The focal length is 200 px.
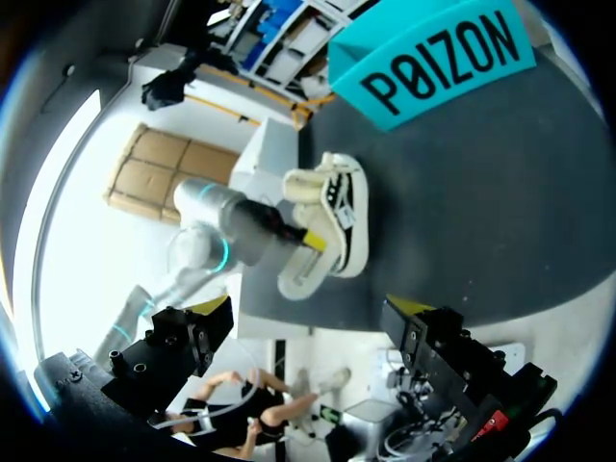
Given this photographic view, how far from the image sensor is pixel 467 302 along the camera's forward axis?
0.182 metres

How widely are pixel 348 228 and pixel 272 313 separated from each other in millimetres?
374

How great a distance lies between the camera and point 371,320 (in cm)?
29.4

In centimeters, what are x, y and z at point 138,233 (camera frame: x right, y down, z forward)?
(-133.7, 4.2, 118.8)

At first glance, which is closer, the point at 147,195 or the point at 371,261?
the point at 371,261

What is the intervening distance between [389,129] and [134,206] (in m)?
1.691

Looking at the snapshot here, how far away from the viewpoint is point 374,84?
0.261 m

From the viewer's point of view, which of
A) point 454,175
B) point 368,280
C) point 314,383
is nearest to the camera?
point 454,175

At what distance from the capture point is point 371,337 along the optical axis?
3.405ft

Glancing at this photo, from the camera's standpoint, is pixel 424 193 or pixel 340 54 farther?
pixel 340 54

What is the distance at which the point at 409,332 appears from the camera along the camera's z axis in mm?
75

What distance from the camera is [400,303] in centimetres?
9.4

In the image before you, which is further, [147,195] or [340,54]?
[147,195]

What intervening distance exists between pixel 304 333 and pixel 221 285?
77.8cm

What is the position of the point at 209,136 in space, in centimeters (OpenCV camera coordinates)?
(-102.5, -94.8, 177.8)

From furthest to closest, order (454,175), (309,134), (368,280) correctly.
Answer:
(309,134) → (368,280) → (454,175)

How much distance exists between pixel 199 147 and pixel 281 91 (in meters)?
1.303

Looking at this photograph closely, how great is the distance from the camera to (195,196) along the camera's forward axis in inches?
15.60

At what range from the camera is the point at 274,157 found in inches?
23.98

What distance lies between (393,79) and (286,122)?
227.4 centimetres

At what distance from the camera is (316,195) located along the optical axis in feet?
1.274

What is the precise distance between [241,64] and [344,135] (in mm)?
2348

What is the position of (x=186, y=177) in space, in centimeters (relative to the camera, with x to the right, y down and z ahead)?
(-101.5, -41.9, 144.1)
